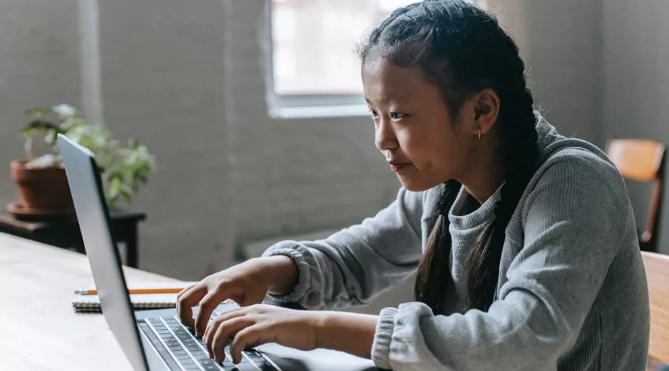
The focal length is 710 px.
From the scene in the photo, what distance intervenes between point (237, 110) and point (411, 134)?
5.63 ft

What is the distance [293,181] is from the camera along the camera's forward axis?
2.72 meters

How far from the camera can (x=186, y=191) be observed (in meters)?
2.45

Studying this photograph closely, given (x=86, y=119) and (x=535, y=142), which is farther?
(x=86, y=119)

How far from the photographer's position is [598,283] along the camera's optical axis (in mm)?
777

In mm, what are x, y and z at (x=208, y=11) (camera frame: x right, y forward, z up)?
(-426, 2402, 590)

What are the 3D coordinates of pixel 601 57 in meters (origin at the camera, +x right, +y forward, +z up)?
(1.23, 3.27, 0.59)

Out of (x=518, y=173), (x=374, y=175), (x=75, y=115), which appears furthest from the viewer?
(x=374, y=175)

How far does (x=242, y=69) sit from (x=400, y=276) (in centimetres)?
148

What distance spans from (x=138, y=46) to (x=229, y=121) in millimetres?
409

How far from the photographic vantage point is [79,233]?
1969 mm

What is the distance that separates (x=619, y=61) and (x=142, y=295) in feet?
8.89

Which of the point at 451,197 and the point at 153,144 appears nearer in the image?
the point at 451,197

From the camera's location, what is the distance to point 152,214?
2.38 meters

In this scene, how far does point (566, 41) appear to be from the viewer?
3.19 meters

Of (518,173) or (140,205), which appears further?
(140,205)

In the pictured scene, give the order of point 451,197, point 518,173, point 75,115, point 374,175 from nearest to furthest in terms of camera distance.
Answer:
point 518,173 < point 451,197 < point 75,115 < point 374,175

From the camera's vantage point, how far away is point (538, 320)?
28.8 inches

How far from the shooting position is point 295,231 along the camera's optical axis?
109 inches

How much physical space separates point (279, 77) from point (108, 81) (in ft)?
2.38

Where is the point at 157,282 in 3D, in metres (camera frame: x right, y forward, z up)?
(-0.30, 1.22, -0.17)

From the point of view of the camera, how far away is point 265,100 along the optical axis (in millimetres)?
2562

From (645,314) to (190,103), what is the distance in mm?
1794
